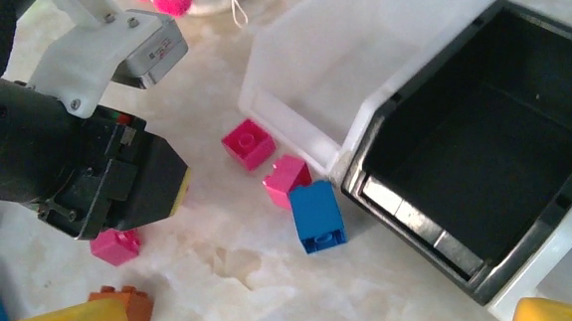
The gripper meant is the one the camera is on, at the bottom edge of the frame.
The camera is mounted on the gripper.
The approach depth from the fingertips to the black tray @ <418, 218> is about 14.2 cm.
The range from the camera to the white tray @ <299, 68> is 35.6 cm.
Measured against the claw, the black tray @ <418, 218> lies right.
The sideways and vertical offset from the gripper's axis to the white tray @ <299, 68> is 1.6 cm left and 0.2 cm up.
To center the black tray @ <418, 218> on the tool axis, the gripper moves 6.3 cm right and 6.3 cm down.
